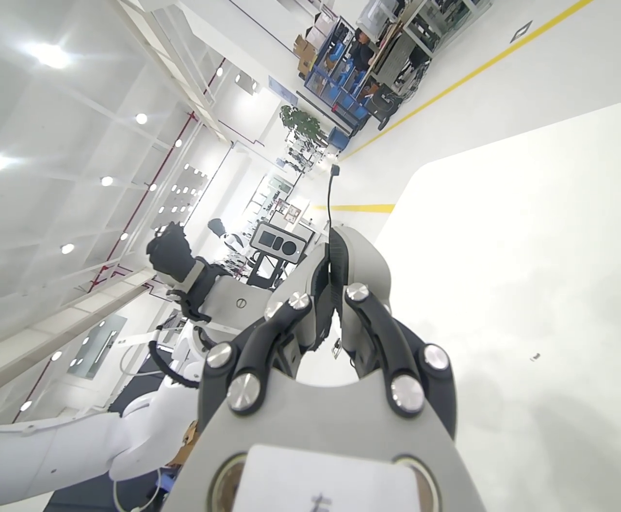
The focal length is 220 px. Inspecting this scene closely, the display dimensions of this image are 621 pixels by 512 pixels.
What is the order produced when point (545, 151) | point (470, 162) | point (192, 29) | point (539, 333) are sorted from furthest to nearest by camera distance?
point (192, 29)
point (470, 162)
point (545, 151)
point (539, 333)

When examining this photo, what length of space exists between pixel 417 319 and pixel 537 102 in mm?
1735

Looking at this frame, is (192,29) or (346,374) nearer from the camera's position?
(346,374)

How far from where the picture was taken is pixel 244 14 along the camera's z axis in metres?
4.051

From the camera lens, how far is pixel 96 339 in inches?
224.07

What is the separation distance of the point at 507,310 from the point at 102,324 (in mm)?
8721

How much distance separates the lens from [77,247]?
524.7cm

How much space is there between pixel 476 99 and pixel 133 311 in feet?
28.869

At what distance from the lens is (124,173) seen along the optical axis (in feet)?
18.121

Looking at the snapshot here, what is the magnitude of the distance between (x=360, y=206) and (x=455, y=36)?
102.24 inches

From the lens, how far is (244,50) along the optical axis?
165.73 inches

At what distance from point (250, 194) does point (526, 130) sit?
714.5 centimetres

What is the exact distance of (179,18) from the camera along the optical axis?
4341 mm

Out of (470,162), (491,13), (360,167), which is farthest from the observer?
(360,167)

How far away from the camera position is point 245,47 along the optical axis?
13.769 feet

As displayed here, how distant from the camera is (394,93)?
3600 millimetres

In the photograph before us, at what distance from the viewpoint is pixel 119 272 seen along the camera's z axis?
21.940 ft

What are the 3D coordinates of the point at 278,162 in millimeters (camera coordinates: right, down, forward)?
(-1693, -2563, 7141)

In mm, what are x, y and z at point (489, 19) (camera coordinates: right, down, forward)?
(1724, -2366, 2319)

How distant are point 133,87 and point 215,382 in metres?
7.167

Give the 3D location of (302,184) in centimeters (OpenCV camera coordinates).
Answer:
(-86.7, -179.3, 698.8)

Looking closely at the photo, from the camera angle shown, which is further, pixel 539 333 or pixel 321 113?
pixel 321 113
